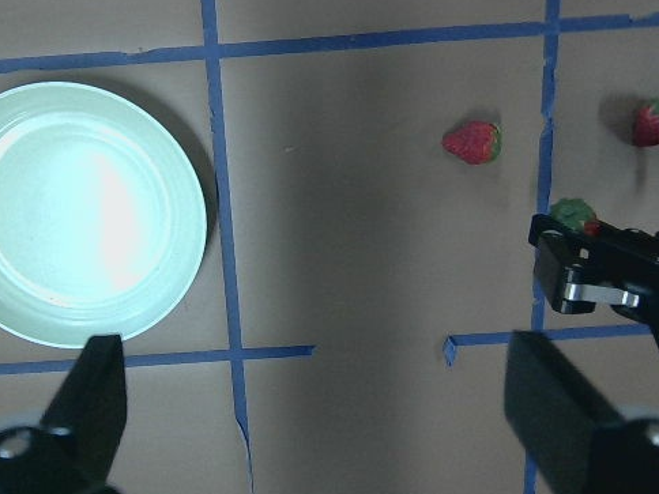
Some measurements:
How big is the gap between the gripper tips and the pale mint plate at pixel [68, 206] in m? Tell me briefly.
Close to 0.349 meters.

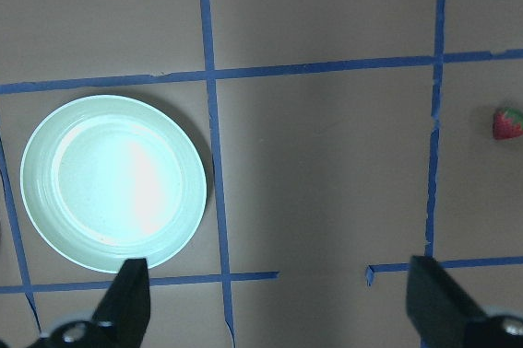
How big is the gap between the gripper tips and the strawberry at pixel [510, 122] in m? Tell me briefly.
Close to 0.390 meters.

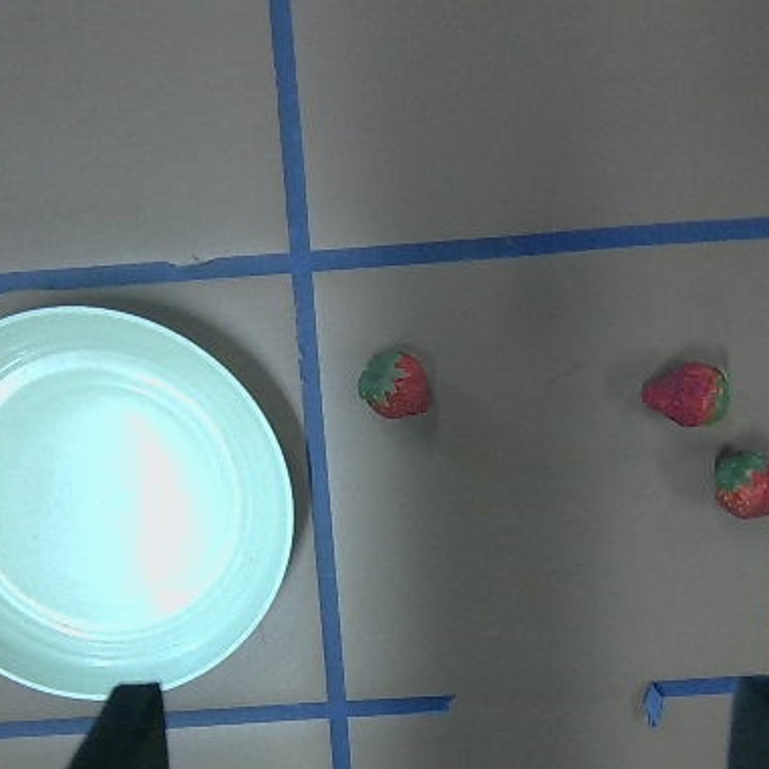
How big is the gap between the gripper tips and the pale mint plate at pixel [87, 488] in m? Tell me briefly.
Close to 0.350 meters.

